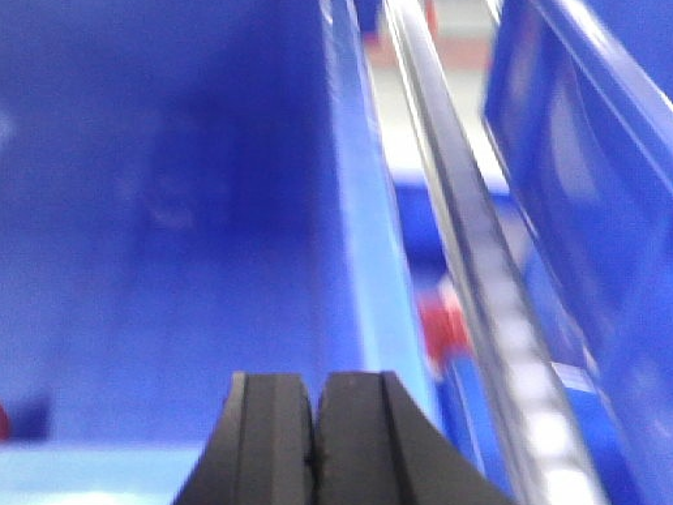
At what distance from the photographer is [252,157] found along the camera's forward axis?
1.838 ft

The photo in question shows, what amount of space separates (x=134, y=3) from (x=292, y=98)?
0.155 m

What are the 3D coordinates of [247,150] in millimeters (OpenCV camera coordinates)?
(-79, -90, 568)

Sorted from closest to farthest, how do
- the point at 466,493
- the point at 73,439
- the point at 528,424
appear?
1. the point at 466,493
2. the point at 73,439
3. the point at 528,424

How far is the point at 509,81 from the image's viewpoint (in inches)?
21.48

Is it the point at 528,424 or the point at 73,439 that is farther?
the point at 528,424

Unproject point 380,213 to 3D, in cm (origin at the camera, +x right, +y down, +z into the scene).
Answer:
(1.6, -1.4, 23.4)

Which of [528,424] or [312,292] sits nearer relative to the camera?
[528,424]

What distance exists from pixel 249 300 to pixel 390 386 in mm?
332

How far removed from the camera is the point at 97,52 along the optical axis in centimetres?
55.3

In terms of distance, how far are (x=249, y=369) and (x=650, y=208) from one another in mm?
235

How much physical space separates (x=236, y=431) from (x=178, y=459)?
8.3cm

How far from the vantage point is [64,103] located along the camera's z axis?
1.900ft

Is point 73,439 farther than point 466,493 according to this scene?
Yes

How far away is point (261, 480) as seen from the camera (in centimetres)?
8.4

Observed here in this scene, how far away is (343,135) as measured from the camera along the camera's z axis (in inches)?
10.68

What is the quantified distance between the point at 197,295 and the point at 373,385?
0.341 metres

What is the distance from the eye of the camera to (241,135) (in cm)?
58.4

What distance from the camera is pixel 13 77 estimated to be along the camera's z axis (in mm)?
562

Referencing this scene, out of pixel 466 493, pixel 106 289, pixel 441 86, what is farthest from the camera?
pixel 441 86

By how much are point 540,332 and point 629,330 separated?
0.088 m

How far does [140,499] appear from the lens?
161 mm

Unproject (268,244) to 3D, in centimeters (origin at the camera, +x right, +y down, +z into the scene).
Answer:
(-5.1, -0.6, 47.8)
